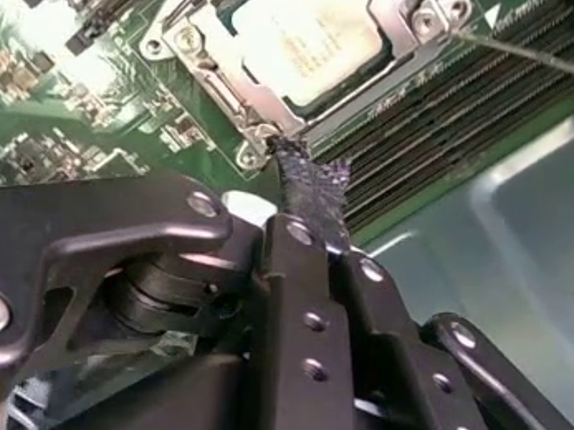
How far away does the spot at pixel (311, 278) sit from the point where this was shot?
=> 109 millimetres
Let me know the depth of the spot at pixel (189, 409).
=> 75 millimetres
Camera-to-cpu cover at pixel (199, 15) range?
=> 225 millimetres
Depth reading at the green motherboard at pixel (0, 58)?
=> 231 millimetres
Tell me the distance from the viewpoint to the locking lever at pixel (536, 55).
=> 248 millimetres
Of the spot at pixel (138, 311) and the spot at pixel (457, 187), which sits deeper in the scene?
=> The spot at pixel (457, 187)
